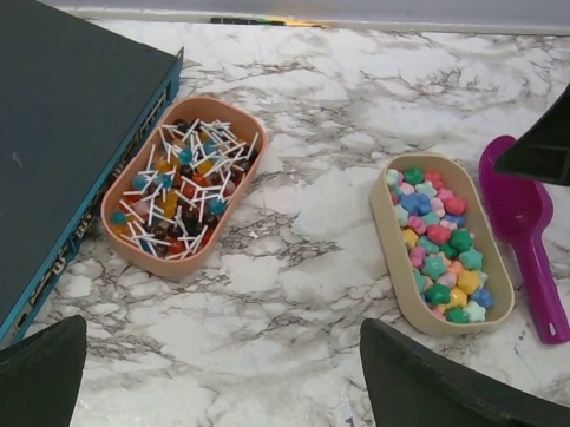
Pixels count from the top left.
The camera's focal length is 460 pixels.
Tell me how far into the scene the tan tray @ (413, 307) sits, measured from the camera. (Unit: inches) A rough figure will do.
Roughly 17 inches.
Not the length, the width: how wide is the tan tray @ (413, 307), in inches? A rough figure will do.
Roughly 4 inches.
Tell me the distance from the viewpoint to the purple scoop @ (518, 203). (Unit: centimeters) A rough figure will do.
Roughly 49 centimeters.
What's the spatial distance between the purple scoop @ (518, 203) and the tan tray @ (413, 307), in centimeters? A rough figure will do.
Roughly 18 centimeters.
